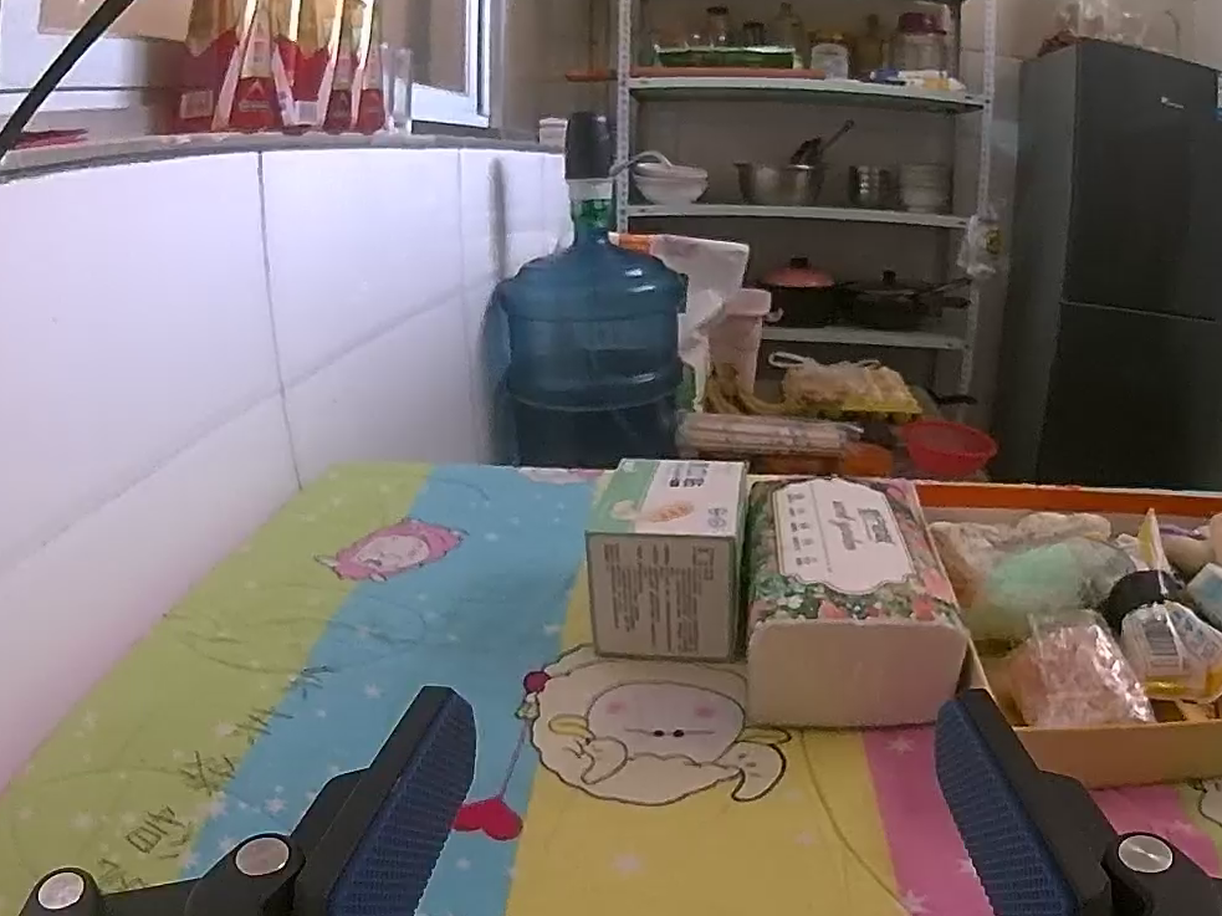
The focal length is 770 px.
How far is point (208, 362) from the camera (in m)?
0.428
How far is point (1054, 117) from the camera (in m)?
1.760
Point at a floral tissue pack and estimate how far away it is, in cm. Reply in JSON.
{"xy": [844, 598], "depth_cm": 29.1}
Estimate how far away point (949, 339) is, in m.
2.060
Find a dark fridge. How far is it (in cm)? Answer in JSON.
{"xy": [1130, 269], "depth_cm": 176.2}
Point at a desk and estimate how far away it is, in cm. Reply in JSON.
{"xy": [701, 890], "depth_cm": 23.1}
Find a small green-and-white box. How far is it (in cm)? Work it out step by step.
Pixel: (664, 561)
Edge pixels: (586, 554), (741, 563)
Span in the image = sqrt((741 - 586)^2 + (563 - 554)^2) = 155 px
Actual span: about 6.7 cm
Depth = focal length * actual span / span in the image = 770 * 6.7 / 155 = 33.3 cm
